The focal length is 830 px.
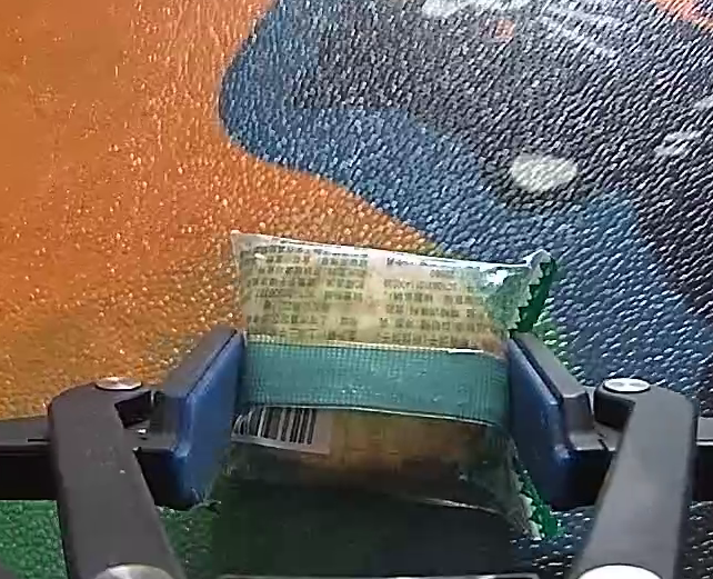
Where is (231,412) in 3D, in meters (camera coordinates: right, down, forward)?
(-0.020, 0.020, 0.132)

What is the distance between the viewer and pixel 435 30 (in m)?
0.241

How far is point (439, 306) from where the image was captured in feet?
0.462

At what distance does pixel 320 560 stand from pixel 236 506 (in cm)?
2.2

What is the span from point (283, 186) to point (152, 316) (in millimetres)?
48

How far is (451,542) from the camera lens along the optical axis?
6.01 inches

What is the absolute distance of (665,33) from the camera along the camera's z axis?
0.234 m

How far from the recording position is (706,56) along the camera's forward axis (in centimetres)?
22.8

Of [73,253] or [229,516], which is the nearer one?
[229,516]

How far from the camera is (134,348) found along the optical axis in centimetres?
19.0

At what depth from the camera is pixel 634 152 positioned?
211 mm

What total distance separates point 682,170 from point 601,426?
12.6 cm

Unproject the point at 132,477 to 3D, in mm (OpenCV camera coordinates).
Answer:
(-22, 19, 80)

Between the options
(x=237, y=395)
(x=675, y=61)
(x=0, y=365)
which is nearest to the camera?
(x=237, y=395)

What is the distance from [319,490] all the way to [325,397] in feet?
0.137

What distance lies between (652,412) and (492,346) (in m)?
0.047

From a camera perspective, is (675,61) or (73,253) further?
(675,61)

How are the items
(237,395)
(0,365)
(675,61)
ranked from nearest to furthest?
(237,395) < (0,365) < (675,61)

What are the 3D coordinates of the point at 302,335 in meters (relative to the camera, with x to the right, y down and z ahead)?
(-0.009, 0.008, 0.142)

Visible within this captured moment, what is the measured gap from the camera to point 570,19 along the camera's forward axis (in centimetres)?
24.0

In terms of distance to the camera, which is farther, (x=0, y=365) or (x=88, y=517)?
(x=0, y=365)

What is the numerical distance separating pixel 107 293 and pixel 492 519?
10.7 cm

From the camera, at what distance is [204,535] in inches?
6.48
